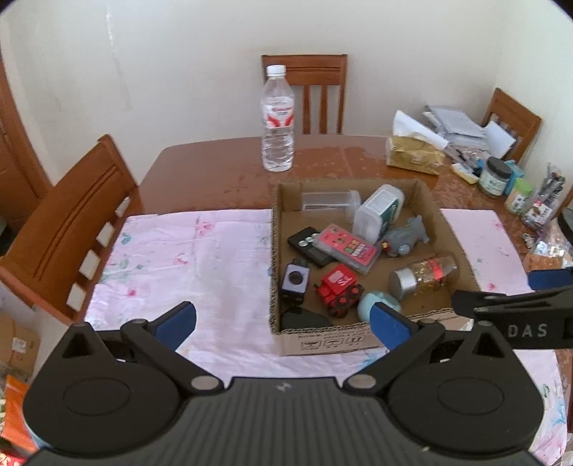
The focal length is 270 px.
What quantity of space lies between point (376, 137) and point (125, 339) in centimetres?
72.6

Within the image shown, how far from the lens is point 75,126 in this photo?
1.118 meters

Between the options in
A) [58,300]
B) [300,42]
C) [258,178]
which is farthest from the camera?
[300,42]

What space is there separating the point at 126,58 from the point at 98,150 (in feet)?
2.944

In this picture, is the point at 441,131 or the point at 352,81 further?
the point at 352,81

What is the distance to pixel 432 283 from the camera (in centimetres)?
29.5

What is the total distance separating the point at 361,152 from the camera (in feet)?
1.971

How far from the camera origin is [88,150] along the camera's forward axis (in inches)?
49.28

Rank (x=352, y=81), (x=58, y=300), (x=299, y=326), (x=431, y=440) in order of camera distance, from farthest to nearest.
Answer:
(x=352, y=81)
(x=58, y=300)
(x=299, y=326)
(x=431, y=440)

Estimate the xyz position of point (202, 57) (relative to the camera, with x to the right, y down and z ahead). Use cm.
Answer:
(-37.3, -84.2, 97.5)

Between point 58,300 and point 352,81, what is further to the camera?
point 352,81

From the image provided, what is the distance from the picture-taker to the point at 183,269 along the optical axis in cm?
38.5

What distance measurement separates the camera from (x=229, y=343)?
308 millimetres

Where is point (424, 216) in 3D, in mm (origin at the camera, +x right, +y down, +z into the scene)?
(233, -41, 398)

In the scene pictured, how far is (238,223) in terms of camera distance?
442 mm

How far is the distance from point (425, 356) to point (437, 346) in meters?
0.012

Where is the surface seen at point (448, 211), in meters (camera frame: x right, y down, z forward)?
(0.327, -0.060, 0.455)

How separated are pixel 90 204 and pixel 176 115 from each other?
3.067ft

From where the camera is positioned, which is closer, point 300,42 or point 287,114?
point 287,114

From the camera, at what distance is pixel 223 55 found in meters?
0.977

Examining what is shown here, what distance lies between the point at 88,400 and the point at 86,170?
1.876 ft

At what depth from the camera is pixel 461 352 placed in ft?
0.214

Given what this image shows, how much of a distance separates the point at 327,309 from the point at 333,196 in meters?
0.174
